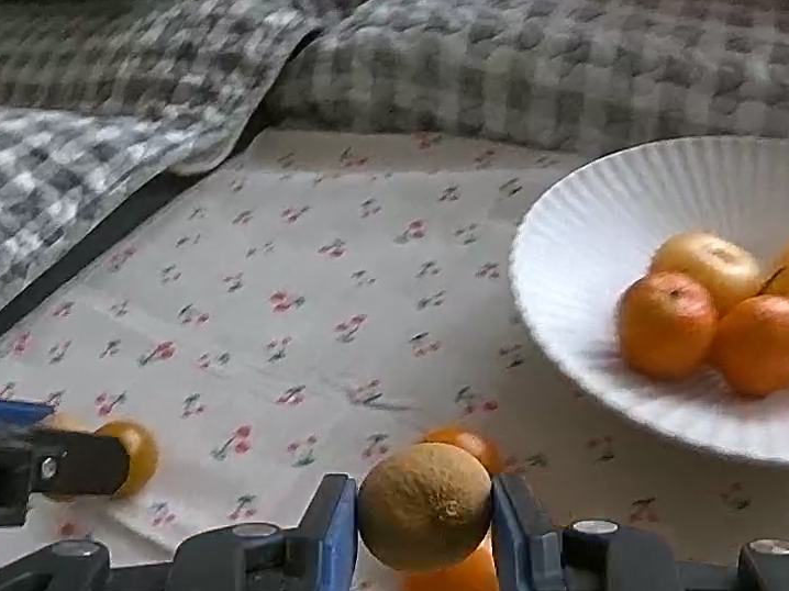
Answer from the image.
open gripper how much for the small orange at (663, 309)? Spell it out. thirty-six millimetres
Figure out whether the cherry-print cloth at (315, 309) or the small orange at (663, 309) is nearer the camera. the small orange
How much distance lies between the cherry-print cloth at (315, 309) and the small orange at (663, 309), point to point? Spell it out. one hundred seventy-two millimetres
